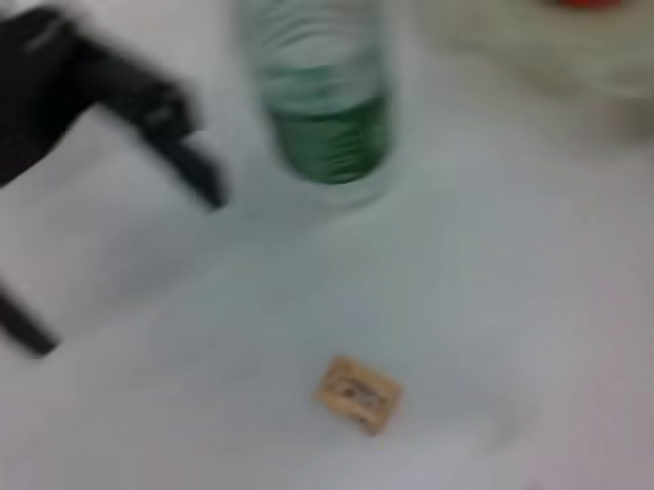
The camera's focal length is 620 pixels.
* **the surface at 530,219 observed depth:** 29.8 cm
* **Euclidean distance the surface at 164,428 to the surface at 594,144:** 24.6 cm
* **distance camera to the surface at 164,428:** 27.4 cm
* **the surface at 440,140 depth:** 32.3 cm
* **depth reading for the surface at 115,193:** 33.0 cm
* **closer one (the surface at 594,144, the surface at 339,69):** the surface at 339,69
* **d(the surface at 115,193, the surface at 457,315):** 18.8 cm
